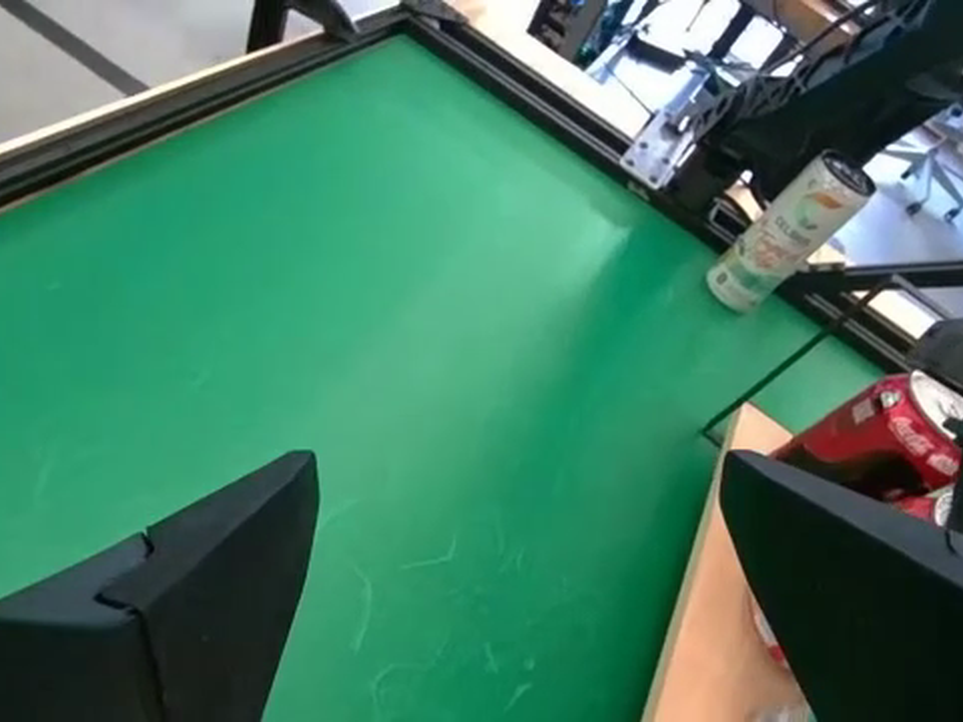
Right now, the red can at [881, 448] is 33 centimeters from the gripper tips.
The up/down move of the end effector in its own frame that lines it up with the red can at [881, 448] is 11 centimeters down.
